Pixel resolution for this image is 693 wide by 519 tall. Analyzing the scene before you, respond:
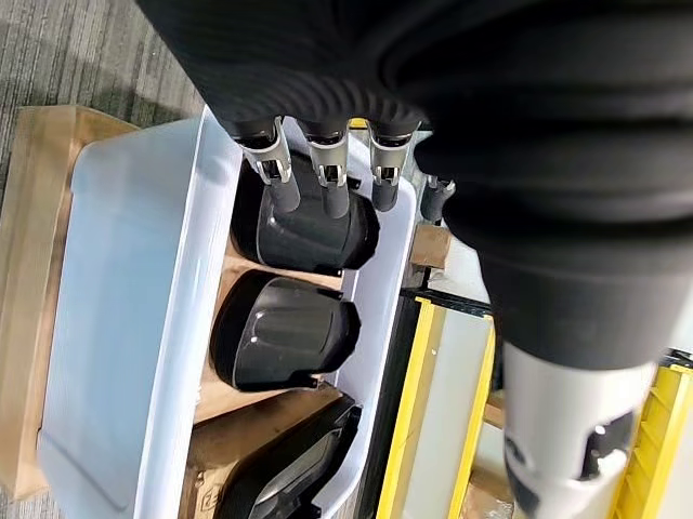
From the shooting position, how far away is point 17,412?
1.217ft

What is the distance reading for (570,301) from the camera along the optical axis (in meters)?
0.053

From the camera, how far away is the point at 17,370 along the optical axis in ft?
1.221

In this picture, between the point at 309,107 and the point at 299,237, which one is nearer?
the point at 309,107

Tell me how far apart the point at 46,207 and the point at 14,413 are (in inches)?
9.17

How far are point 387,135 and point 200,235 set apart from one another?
13.7cm

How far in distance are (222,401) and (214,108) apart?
328 millimetres

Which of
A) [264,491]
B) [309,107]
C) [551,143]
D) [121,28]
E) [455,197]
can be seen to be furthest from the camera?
[121,28]

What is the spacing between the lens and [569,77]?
0.042m

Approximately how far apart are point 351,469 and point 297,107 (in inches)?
22.33

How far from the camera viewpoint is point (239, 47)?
6.7 centimetres

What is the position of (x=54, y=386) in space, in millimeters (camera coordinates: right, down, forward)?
(-316, 113, 356)

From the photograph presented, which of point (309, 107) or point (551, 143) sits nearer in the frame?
point (551, 143)

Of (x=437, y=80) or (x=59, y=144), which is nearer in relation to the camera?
(x=437, y=80)

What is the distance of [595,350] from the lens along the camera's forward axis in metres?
0.054

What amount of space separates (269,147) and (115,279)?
9.60 inches

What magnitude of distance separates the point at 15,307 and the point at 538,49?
1.735 feet

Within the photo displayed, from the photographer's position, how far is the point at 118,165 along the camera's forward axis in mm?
300

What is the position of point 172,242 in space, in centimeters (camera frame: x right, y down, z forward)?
(-12.0, -2.4, 22.3)

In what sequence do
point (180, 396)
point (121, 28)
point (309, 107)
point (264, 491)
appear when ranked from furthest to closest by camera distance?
1. point (121, 28)
2. point (264, 491)
3. point (180, 396)
4. point (309, 107)

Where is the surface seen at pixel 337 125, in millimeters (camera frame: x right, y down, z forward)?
(-6, -56, 123)

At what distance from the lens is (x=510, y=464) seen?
2.90 inches

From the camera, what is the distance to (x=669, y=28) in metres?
0.036
